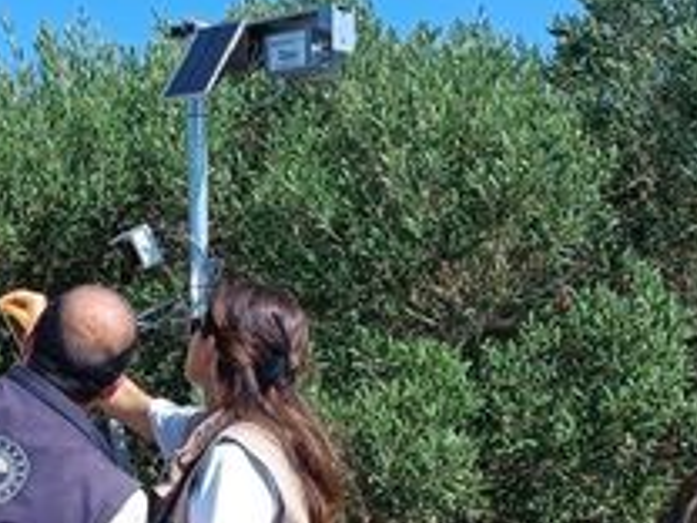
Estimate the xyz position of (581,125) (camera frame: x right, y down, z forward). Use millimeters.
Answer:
(754, -446, 5024)

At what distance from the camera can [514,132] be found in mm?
4399

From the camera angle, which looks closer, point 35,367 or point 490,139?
point 35,367

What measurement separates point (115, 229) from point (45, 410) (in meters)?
1.85

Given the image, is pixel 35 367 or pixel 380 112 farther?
pixel 380 112

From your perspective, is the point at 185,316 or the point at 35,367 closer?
the point at 35,367

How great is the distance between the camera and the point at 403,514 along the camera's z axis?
3.96 m

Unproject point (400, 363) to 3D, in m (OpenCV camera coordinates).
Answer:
(0.14, 0.28, 4.00)

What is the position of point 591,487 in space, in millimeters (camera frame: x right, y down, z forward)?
(689, 659, 4298)

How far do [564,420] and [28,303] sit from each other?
1.67 meters

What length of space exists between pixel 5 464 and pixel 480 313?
7.08 ft

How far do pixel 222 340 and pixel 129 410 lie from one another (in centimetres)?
56

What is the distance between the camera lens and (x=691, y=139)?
496 centimetres

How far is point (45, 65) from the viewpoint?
15.8ft

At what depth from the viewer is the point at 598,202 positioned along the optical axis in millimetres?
4642

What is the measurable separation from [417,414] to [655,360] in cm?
76

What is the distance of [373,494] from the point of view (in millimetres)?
3920

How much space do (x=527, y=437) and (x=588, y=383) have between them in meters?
0.23

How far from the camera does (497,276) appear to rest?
4445 mm

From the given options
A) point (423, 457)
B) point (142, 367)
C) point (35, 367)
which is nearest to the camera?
point (35, 367)

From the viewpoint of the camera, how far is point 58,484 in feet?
8.59

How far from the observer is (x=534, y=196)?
4412mm

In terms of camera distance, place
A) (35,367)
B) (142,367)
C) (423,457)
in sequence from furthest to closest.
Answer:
(142,367) → (423,457) → (35,367)
